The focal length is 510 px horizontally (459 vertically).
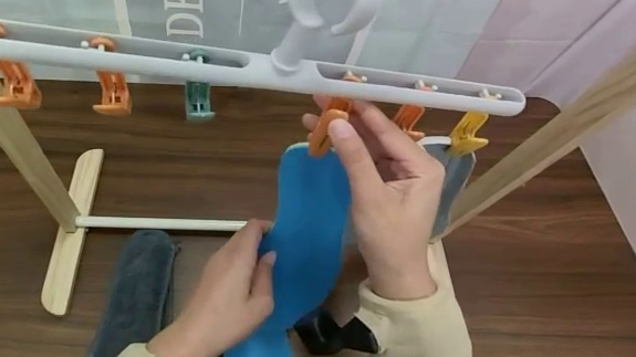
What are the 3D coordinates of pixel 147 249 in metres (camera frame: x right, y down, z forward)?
(-0.194, 0.090, 0.575)

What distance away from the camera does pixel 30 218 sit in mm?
586

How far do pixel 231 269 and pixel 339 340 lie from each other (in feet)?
0.332

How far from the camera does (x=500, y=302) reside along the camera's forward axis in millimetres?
641

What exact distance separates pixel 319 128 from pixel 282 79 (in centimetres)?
6.6

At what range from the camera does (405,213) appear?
0.333 metres

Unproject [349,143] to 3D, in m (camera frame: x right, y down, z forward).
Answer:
(0.019, -0.025, 0.327)

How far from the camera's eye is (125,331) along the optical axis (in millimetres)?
530

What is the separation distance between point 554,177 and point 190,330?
586 mm

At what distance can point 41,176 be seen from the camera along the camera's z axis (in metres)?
0.439

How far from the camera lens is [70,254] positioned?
1.836 feet

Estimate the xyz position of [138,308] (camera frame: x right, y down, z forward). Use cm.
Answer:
(-18.8, 15.0, 54.1)

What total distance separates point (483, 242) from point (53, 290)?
0.503m

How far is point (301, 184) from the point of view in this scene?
1.307 ft

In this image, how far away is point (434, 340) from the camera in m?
0.350

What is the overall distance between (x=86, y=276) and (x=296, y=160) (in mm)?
329

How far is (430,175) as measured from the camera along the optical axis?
0.338 metres
